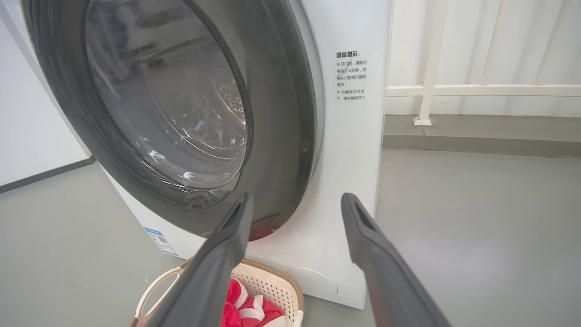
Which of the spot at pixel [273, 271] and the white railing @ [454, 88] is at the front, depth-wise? The spot at pixel [273, 271]
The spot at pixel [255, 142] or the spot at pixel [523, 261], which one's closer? The spot at pixel [255, 142]
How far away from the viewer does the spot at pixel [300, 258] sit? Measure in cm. 43.0 centimeters
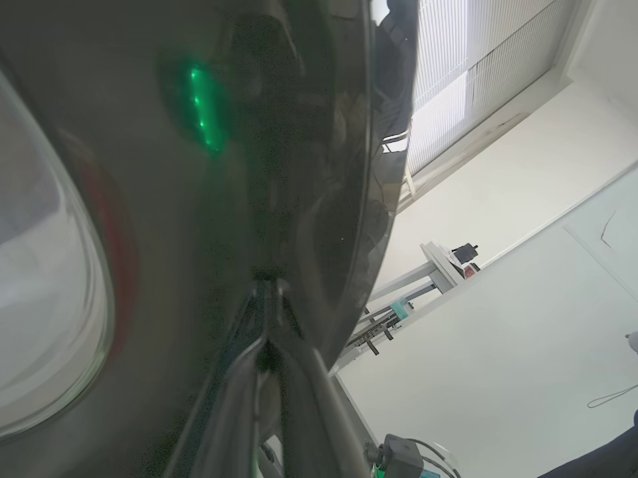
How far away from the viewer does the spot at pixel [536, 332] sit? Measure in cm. 148.8 centimeters
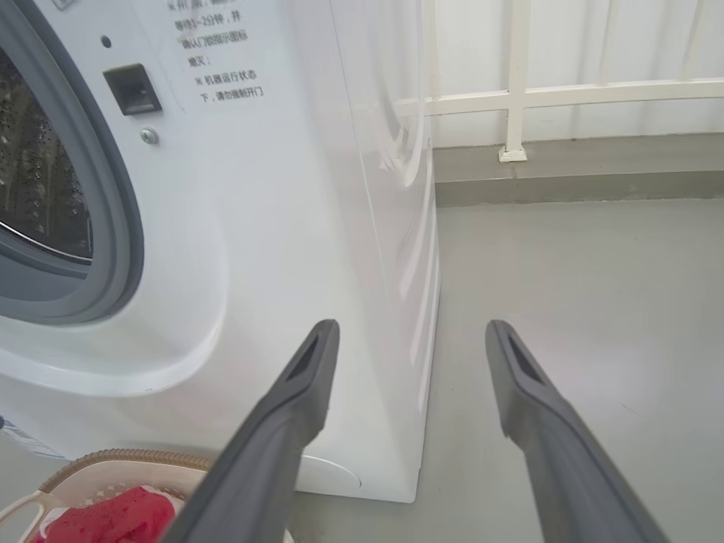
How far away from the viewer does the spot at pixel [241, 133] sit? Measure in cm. 17.7 centimeters
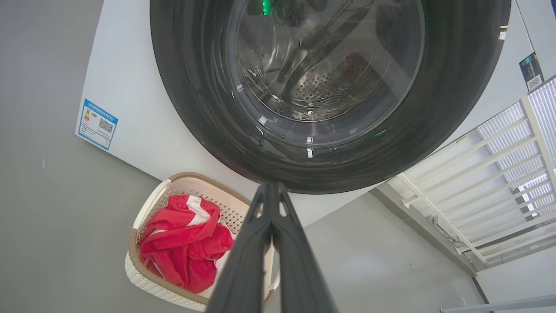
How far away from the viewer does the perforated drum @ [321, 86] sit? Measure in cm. 42.3 centimeters
